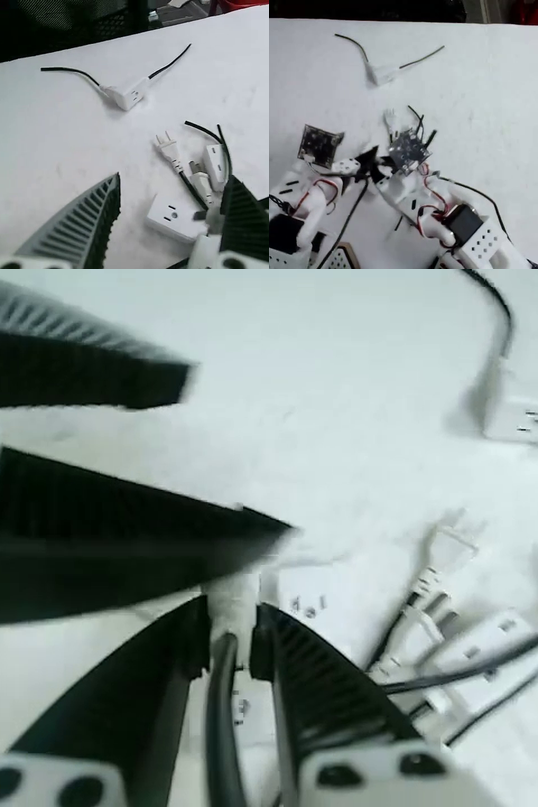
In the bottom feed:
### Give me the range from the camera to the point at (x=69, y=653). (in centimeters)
about 24.0 cm

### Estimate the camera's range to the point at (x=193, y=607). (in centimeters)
about 12.9 cm

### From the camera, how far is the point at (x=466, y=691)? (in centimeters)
about 22.0 cm

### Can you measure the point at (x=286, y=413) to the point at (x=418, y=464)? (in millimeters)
about 88 mm

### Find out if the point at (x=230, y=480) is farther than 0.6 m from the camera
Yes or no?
no

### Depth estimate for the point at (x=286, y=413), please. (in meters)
about 0.327 m

